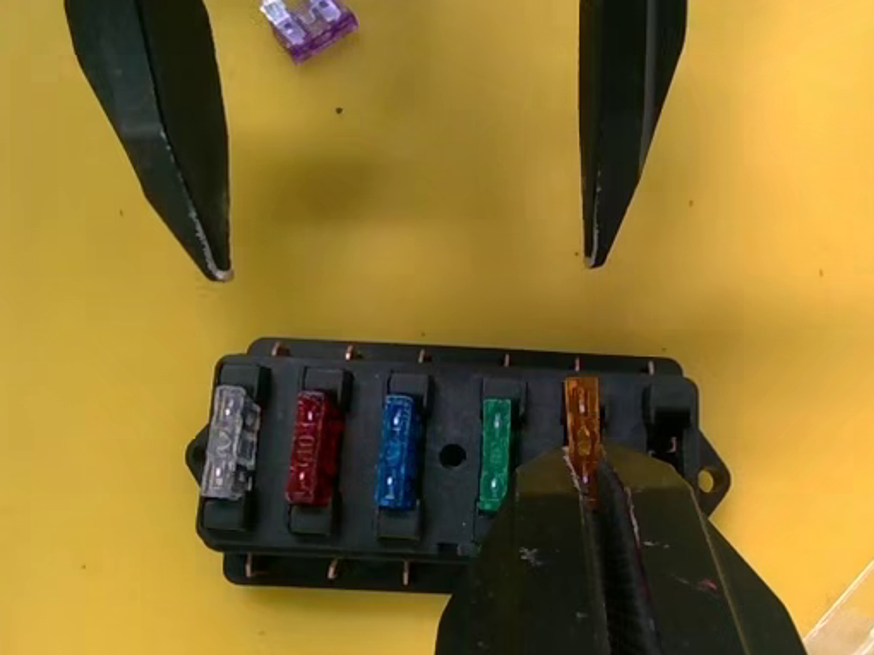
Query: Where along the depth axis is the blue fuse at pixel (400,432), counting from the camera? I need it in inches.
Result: 4.6
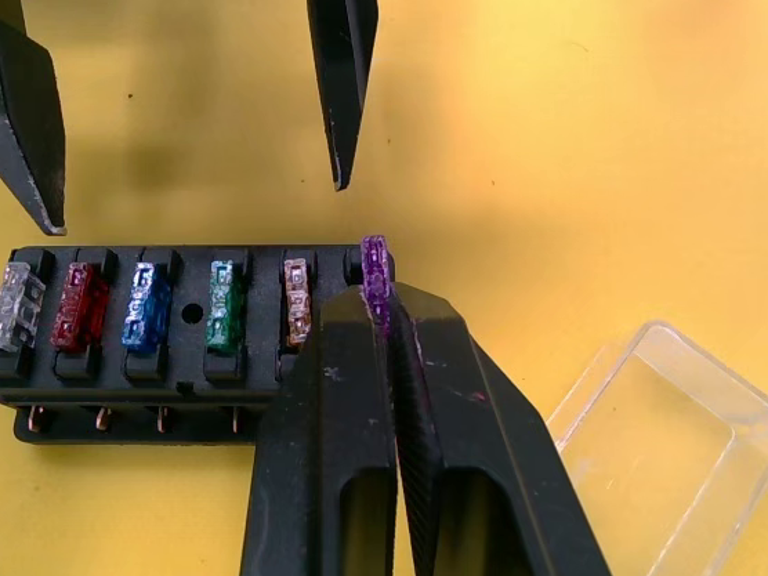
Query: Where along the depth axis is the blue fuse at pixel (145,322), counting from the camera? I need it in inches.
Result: 4.4
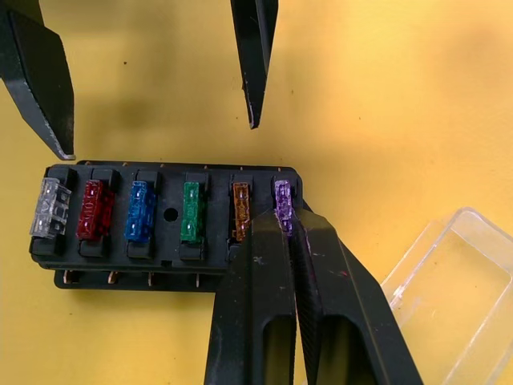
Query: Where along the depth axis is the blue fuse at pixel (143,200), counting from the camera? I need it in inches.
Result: 4.1
